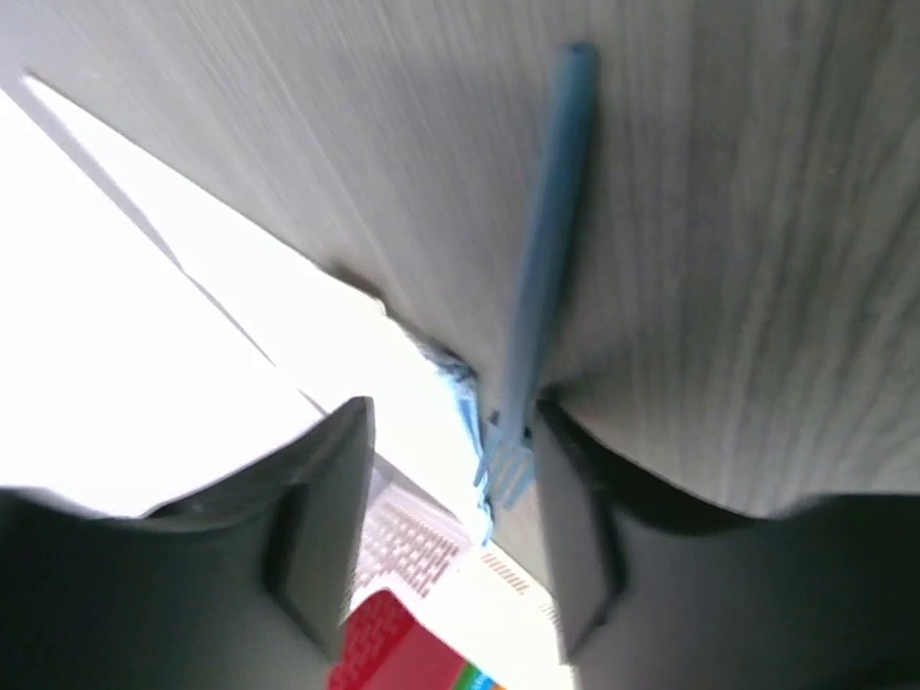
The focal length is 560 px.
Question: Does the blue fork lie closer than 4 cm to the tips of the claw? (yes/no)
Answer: no

